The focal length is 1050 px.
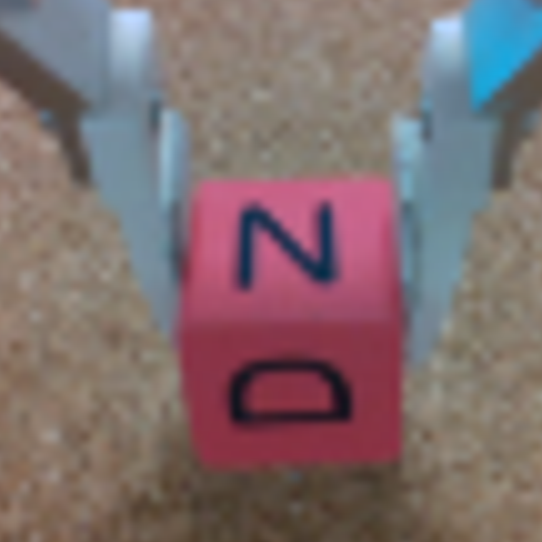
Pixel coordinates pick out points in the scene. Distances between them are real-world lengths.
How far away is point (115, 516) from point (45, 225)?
0.259 feet

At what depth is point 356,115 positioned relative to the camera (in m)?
0.282

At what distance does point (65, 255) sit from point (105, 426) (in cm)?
4.8

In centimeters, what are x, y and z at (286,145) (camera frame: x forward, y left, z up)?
(27.2, -0.4, 3.2)

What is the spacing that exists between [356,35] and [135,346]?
0.417 ft

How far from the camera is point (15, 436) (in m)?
0.211

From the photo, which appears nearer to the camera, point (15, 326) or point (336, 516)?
point (336, 516)

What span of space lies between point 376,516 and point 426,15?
0.169 m

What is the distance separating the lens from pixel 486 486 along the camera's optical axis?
0.679 ft

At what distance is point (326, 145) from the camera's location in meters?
0.273

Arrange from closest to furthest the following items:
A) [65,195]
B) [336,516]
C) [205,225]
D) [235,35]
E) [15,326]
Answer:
[205,225] → [336,516] → [15,326] → [65,195] → [235,35]

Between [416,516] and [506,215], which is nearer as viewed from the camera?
[416,516]

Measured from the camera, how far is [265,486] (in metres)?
0.206

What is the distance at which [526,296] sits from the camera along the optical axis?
0.241 m

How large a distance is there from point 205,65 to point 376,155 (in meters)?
0.057

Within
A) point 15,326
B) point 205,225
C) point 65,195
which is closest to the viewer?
point 205,225

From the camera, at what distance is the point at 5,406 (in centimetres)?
21.6

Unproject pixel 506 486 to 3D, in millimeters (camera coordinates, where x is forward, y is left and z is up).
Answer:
(207, -47, -43)

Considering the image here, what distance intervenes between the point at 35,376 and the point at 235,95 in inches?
4.01

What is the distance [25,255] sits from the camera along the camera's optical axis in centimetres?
24.3

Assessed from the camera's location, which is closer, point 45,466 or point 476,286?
point 45,466

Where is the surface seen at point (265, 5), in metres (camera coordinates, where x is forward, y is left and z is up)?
(0.314, 0.001, 0.078)

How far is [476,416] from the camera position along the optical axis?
0.218m
